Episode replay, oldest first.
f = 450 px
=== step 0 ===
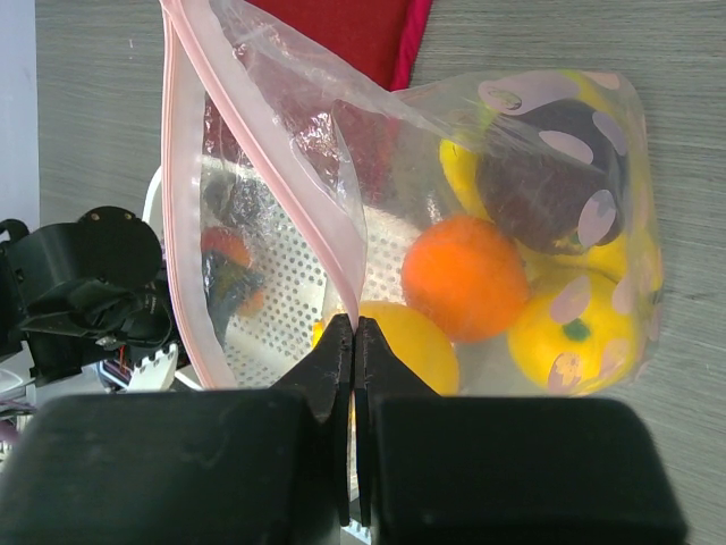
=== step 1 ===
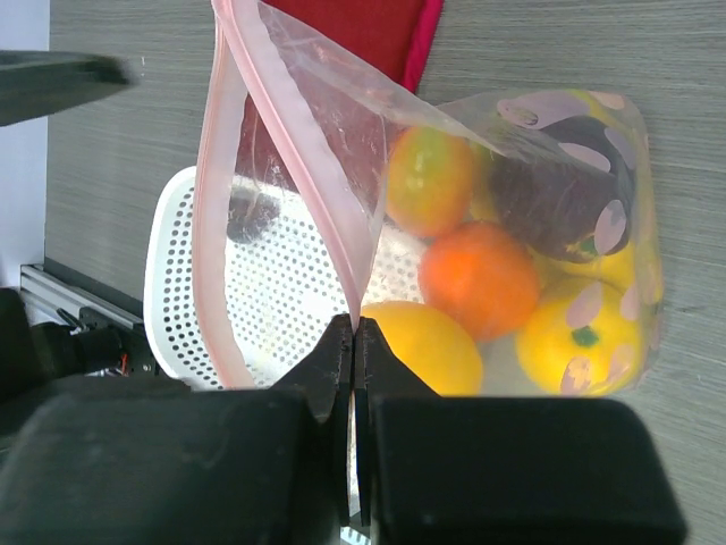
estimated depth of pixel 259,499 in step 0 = 32 mm
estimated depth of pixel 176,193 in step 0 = 188 mm
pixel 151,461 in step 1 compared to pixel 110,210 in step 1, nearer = pixel 151,461 in step 1
